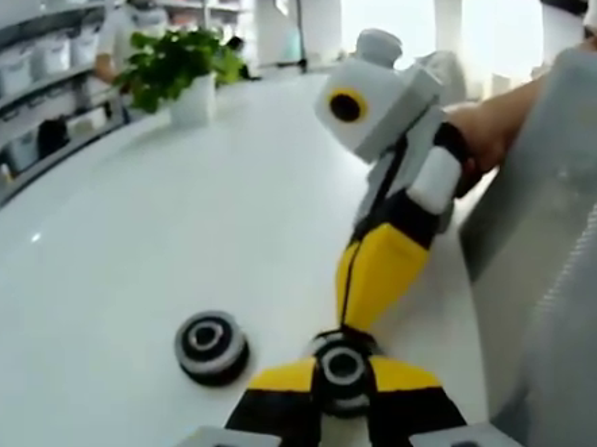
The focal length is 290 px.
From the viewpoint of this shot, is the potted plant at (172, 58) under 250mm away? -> no
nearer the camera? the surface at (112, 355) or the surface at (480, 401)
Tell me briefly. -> Closer: the surface at (480, 401)
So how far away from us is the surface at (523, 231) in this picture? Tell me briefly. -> 164mm.
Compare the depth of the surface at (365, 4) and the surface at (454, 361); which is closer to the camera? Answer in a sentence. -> The surface at (454, 361) is the nearer one.
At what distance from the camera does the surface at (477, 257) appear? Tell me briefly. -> Estimated at 202mm.
